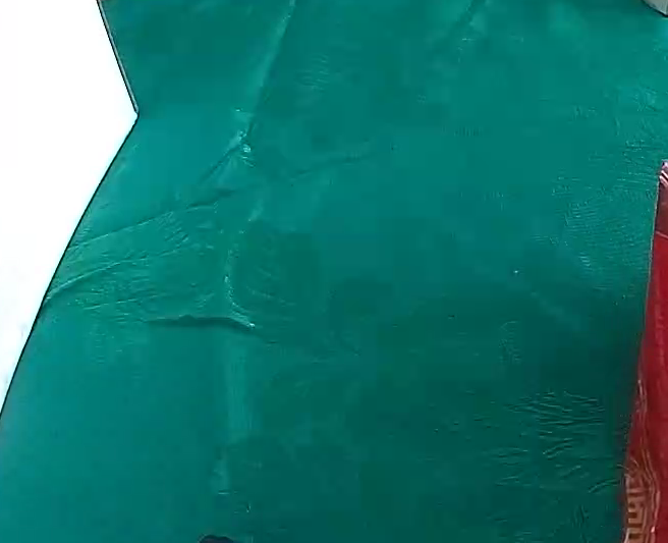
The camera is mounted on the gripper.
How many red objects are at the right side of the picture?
There is one red object at the right side.
how far away is the green cloth at pixel <406, 194> from the surface at <259, 64>
[millimeters]
~131 millimeters
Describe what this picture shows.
A wrinkled green sheet fills most of the view, with a bright white area on the left and part of a shiny red item with gold markings on the right.
Estimate the real-world distance between the surface at <112, 55> and the surface at <24, 242>. [millimeters]
~100 millimeters
From where the camera is, is the surface at <435, 368> the more distant one compared to the green cloth at pixel <406, 194>? (Y/N)
N
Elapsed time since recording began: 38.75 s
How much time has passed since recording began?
38.75 seconds have passed since recording began.
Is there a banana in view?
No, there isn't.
